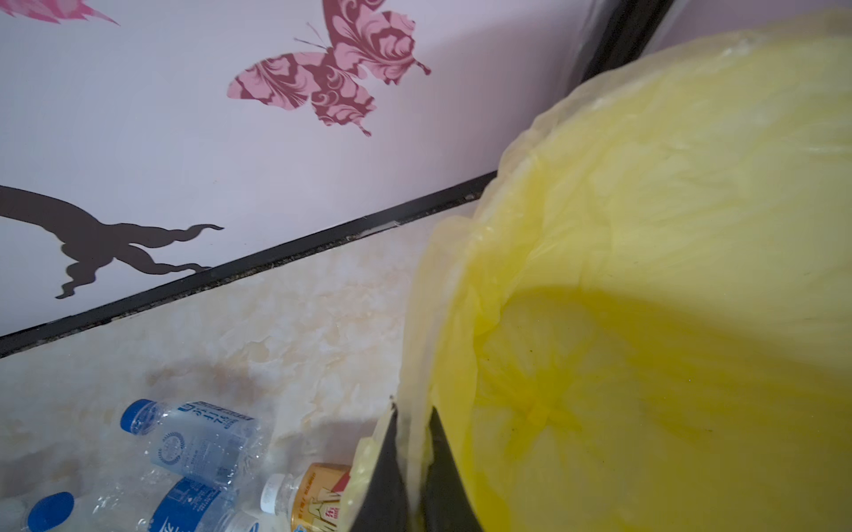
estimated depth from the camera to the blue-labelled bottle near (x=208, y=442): 12 in
